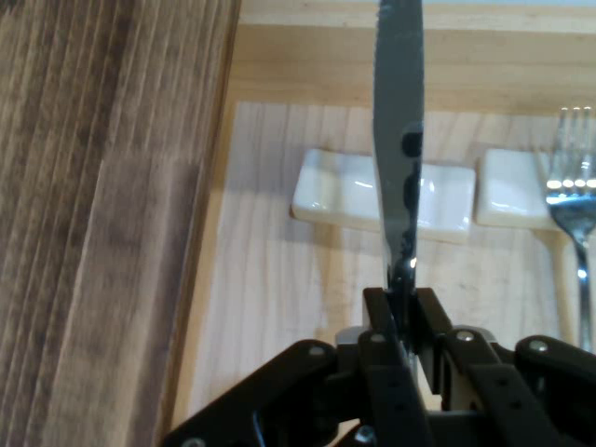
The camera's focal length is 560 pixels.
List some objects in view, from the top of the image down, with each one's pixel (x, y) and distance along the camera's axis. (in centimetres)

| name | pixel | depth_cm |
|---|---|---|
| silver fork | [571, 182] | 31.2 |
| white ceramic cutlery rest | [333, 188] | 34.1 |
| white ceramic cutlery rest | [511, 188] | 32.5 |
| light wooden tray | [267, 280] | 35.2 |

